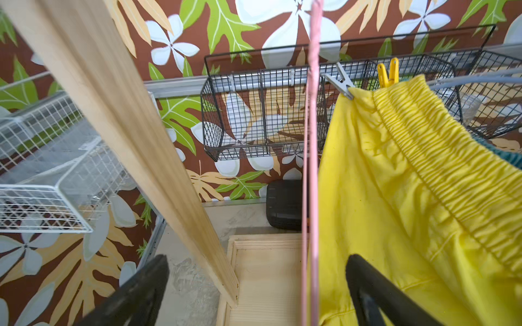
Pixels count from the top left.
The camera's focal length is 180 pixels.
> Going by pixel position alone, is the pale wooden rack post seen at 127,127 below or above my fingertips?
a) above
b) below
a
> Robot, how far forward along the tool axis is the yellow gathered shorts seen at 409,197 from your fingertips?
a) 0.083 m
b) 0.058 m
a
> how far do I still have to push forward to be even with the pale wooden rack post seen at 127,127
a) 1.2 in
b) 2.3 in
b
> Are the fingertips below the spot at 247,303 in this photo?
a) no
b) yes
a
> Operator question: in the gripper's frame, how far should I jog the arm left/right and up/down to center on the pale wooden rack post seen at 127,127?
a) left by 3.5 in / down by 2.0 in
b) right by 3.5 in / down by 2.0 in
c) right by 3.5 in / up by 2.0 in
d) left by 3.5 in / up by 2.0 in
d
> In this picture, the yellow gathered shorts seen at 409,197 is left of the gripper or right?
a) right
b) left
a
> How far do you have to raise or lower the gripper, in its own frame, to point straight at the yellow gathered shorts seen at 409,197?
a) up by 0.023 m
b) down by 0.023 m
b
